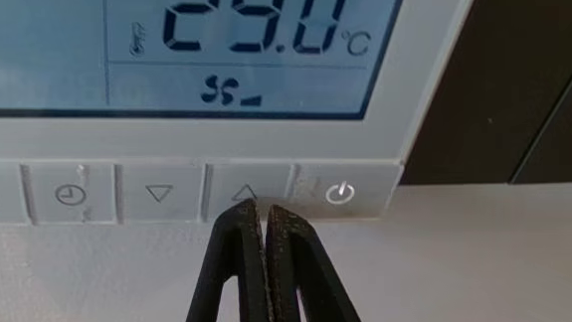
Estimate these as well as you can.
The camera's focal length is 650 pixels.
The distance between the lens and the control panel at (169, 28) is 9.0 cm.
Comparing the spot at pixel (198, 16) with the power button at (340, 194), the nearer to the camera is the spot at pixel (198, 16).
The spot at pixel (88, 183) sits 10.5 cm from the camera.
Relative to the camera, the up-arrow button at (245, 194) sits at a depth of 11.4 cm.
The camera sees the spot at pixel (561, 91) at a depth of 12.5 cm.
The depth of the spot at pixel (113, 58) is 9.1 cm.
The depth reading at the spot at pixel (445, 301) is 18.4 cm.
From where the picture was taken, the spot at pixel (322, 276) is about 10.7 cm away.
